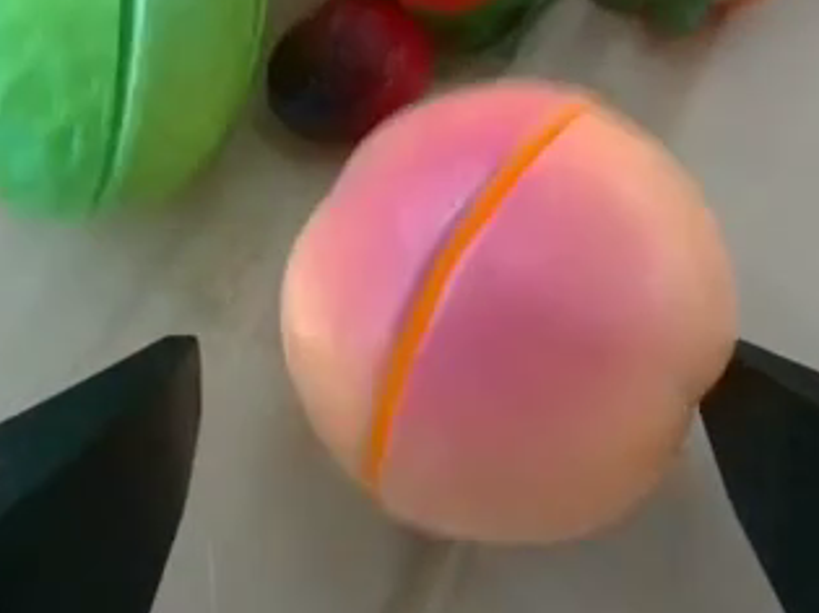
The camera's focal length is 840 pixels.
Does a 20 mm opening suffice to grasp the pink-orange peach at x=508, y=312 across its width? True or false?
False.

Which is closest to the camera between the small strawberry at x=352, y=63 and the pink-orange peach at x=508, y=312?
I'd say the pink-orange peach.

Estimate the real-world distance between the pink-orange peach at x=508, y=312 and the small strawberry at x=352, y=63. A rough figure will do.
They're about 0.04 m apart.

